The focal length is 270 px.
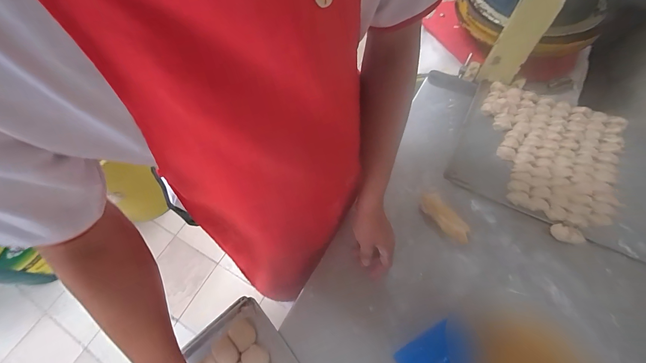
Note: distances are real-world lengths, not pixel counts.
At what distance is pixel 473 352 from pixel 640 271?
37.9cm

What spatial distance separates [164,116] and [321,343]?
46.8 centimetres

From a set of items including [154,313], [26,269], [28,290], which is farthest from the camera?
[28,290]

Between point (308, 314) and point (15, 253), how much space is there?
1358mm

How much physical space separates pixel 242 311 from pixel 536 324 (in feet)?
1.752

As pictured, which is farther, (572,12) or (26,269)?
(26,269)

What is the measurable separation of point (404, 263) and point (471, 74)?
1.825 ft

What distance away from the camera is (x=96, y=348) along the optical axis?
4.120 ft

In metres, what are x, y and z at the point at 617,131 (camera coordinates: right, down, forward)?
(0.664, -0.114, 0.613)

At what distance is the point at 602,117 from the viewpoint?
0.636 metres

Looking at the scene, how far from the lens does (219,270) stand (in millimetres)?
1352

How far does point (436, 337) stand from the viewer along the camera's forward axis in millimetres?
487

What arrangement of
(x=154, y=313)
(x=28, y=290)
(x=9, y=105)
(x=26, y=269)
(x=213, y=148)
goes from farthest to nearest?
(x=28, y=290) → (x=26, y=269) → (x=154, y=313) → (x=213, y=148) → (x=9, y=105)

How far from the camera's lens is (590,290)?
0.518 m

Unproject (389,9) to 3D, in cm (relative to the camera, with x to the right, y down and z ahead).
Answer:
(6.9, -17.9, 28.2)

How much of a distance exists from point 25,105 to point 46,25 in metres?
0.056

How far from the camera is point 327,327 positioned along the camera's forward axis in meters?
0.512

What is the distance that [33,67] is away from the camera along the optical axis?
0.156 metres

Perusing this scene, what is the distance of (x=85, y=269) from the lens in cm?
32.4

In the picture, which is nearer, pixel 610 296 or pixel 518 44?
pixel 610 296

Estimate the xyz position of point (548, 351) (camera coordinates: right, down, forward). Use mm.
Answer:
(379, 287, 457)

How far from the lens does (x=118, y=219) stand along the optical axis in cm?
35.7

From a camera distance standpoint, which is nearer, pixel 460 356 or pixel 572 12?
pixel 460 356
